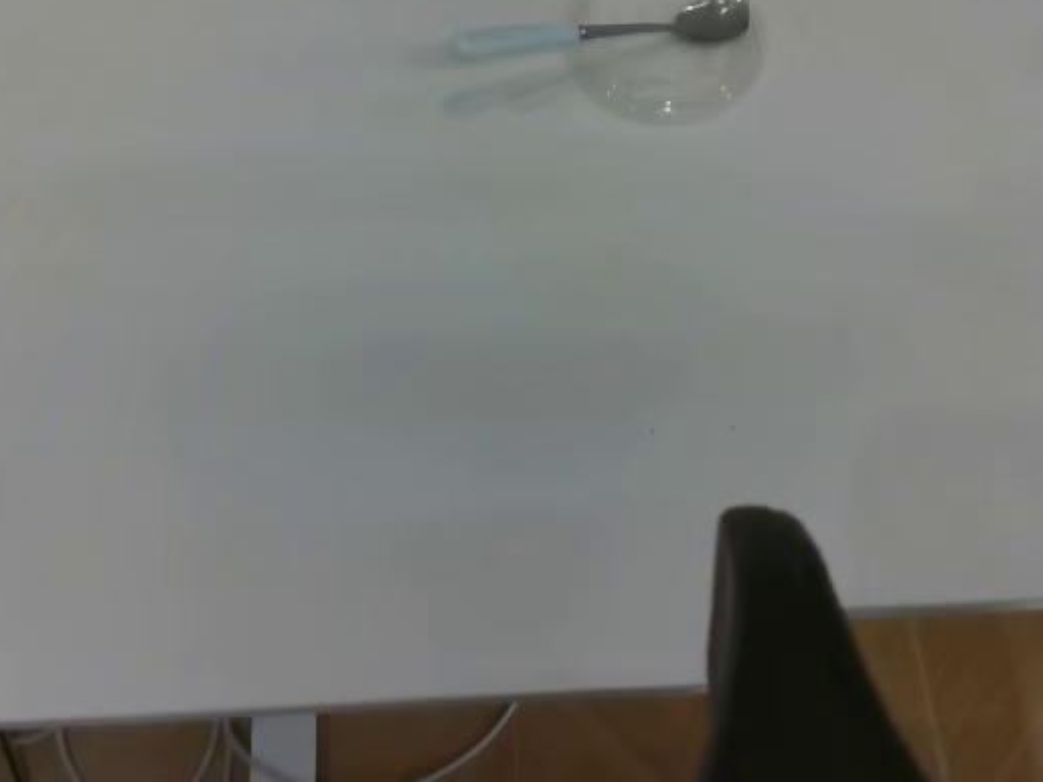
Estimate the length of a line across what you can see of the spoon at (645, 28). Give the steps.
Actual size ~ 13.3 cm
Opposite edges: (459, 56), (749, 13)
Size in pixels = sqrt((749 - 459)**2 + (56 - 13)**2) = 293 px
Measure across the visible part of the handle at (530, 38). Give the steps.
Actual size ~ 5.7 cm
Opposite edges: (454, 46), (579, 33)
Size in pixels = sqrt((579 - 454)**2 + (46 - 33)**2) = 126 px
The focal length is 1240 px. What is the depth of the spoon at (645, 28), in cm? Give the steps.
Depth = focal length * actual size / size in pixels = 1240 * 13.3 / 293 = 56.3 cm
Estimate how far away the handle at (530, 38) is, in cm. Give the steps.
Depth = focal length * actual size / size in pixels = 1240 * 5.7 / 126 = 56.1 cm
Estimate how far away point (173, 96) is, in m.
0.55
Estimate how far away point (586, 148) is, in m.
0.54
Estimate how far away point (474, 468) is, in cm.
47.8
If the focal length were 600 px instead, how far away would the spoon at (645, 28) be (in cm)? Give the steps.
Depth = focal length * actual size / size in pixels = 600 * 13.3 / 293 = 27.2 cm
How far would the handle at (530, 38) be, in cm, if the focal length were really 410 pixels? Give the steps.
Depth = focal length * actual size / size in pixels = 410 * 5.7 / 126 = 18.5 cm
